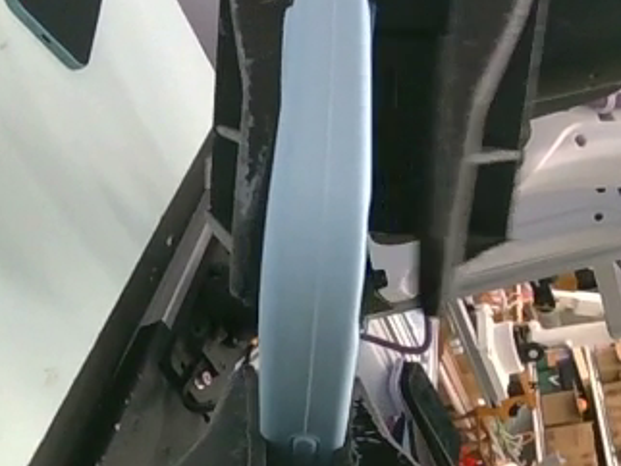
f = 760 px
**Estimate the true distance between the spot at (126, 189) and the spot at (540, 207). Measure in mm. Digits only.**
287

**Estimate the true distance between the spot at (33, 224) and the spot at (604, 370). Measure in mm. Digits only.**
4232

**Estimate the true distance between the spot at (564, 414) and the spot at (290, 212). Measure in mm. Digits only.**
4384

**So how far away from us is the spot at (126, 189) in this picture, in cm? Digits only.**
54.7

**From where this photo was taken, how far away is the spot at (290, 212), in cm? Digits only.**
9.4

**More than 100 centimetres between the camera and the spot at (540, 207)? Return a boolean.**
false

